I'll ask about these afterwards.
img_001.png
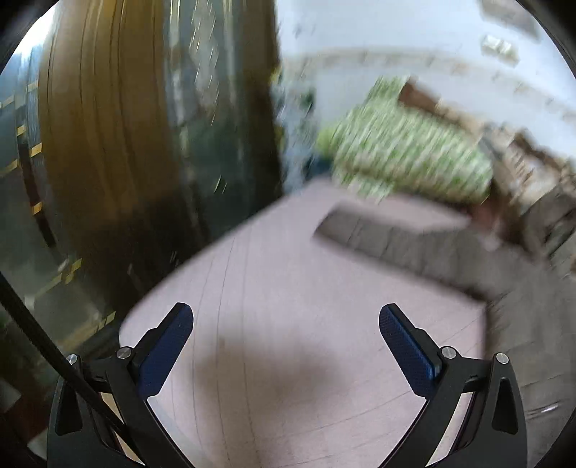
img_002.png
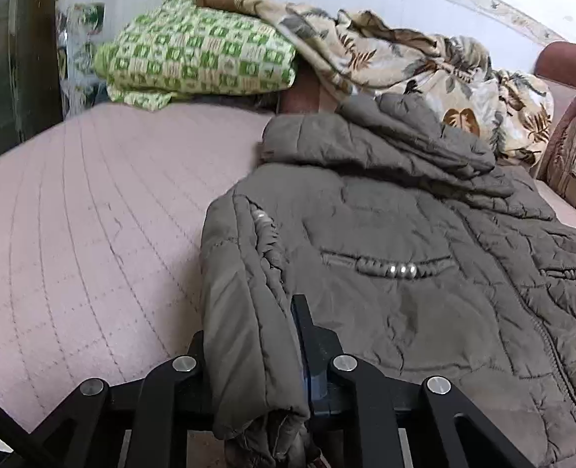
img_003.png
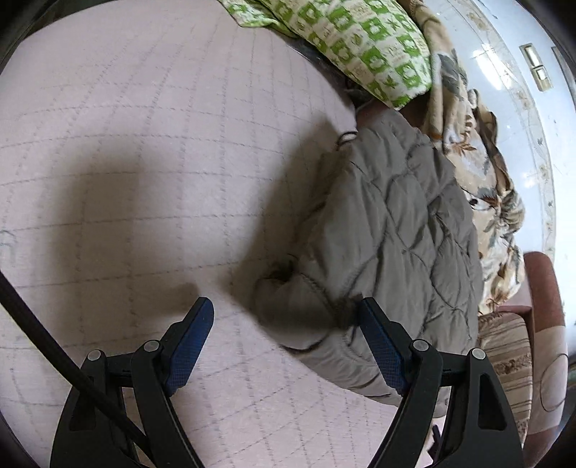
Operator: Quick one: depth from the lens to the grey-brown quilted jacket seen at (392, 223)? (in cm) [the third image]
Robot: roughly 15.7 cm
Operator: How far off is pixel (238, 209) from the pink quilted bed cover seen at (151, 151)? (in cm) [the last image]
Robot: roughly 8.4 cm
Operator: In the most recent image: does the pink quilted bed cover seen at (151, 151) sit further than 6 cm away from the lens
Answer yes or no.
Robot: yes
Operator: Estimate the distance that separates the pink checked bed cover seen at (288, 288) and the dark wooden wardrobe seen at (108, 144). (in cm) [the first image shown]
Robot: roughly 58.1 cm
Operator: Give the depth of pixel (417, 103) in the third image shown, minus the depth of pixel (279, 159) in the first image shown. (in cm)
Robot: -57.0 cm
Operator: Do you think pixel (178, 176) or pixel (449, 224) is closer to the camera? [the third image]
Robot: pixel (178, 176)
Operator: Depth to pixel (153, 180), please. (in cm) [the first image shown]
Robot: roughly 58.3 cm
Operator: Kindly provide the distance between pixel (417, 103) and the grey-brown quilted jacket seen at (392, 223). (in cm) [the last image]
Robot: roughly 37.4 cm
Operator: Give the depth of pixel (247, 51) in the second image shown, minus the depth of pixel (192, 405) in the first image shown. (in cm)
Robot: 39.1 cm
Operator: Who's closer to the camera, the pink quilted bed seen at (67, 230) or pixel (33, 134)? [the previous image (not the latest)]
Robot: the pink quilted bed seen at (67, 230)
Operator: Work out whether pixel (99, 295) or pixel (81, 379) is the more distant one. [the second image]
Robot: pixel (99, 295)
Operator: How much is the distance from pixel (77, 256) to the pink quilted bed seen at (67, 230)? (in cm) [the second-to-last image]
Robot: roughly 4.8 cm
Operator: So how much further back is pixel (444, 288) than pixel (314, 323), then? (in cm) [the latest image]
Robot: roughly 5.9 cm
